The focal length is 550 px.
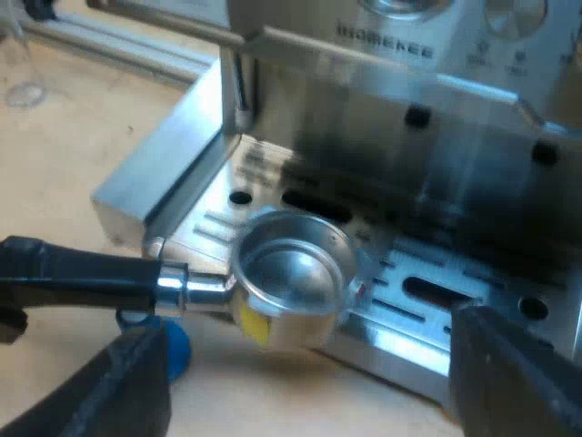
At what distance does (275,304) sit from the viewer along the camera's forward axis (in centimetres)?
22.4

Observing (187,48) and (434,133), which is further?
(187,48)

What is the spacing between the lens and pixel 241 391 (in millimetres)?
391

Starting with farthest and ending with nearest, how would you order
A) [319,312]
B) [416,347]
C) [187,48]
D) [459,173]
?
[187,48], [459,173], [416,347], [319,312]

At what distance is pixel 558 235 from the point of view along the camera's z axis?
1.293 ft

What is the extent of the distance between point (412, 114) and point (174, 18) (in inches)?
5.03

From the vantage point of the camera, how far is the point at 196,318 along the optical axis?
1.396ft

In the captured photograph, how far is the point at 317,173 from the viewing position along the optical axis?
0.44m

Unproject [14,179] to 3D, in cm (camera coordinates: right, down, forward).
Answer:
(-26.1, -4.5, 51.3)

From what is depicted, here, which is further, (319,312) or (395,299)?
(395,299)

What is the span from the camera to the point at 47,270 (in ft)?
0.80

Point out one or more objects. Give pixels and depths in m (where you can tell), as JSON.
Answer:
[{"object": "holder", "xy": [291, 273], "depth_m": 0.257}, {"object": "measuring glass", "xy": [18, 64]}]

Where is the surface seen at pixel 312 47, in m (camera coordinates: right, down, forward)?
(0.005, -0.075, 0.231)

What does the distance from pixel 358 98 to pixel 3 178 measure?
13.46 inches

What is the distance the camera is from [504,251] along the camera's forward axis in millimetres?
394

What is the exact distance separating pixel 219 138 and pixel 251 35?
0.23 metres

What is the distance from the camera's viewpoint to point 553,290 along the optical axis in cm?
37.5
